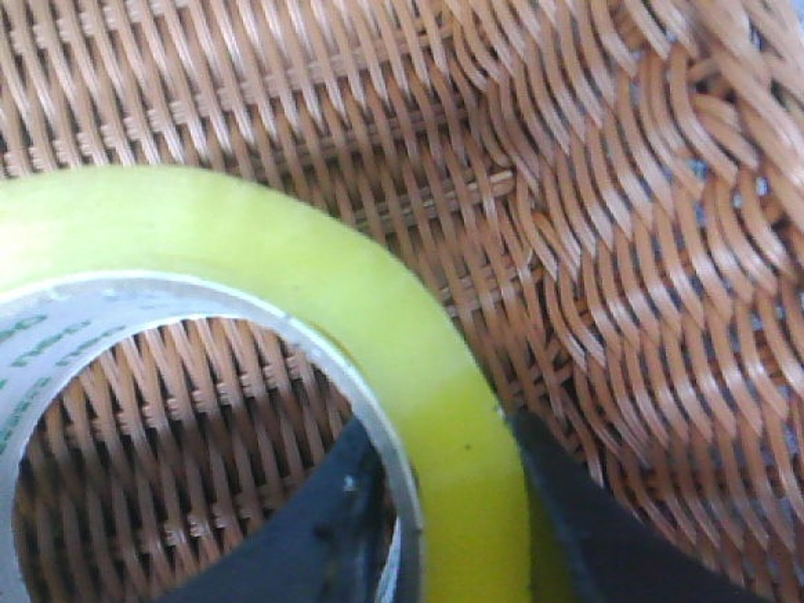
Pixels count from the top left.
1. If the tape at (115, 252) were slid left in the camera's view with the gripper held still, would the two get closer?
No
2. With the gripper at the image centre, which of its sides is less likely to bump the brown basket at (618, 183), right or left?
Left
